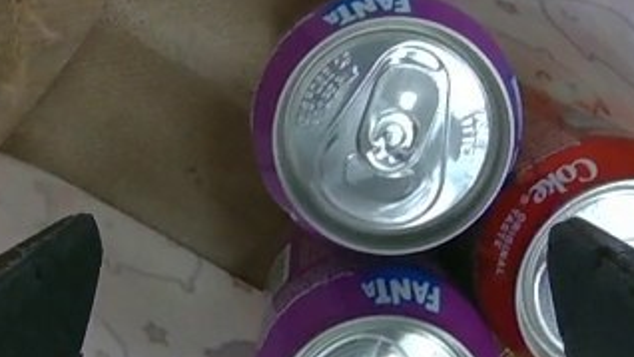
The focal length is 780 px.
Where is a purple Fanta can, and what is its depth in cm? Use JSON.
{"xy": [385, 110], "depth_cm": 17.3}
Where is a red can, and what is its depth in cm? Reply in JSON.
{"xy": [577, 154], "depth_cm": 18.9}
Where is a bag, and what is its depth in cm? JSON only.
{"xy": [124, 14], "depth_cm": 27.7}
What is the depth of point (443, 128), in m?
0.175
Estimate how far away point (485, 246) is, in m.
0.191
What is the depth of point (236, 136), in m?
0.288
